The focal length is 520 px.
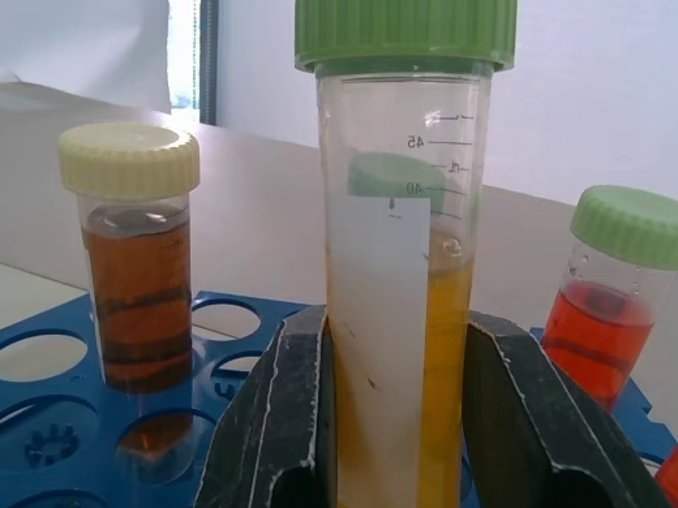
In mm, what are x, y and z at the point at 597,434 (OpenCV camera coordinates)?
(31, 22, 60)

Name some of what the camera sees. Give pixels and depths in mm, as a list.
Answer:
- blue rack [17,397]: 141 mm
- yellow tube [398,280]: 75 mm

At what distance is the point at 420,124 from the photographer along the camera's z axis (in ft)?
0.234

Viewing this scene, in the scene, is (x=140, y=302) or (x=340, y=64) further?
(x=140, y=302)

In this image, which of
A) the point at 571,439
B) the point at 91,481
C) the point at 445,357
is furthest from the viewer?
the point at 91,481

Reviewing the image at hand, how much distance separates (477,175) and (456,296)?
0.019 meters

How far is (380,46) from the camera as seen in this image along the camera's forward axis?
68 millimetres

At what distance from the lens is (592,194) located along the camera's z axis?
0.472 ft

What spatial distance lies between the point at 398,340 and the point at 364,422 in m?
0.016

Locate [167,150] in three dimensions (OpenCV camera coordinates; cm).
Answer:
(-4.3, -2.6, 13.2)

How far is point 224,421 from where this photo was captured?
6.3 cm

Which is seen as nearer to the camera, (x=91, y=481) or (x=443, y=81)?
(x=443, y=81)

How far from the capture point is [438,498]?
87mm

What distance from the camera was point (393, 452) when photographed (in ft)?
0.270

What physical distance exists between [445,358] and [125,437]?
98mm

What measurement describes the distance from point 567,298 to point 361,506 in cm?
9.8

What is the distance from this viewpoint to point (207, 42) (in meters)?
0.931

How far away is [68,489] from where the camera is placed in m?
0.117
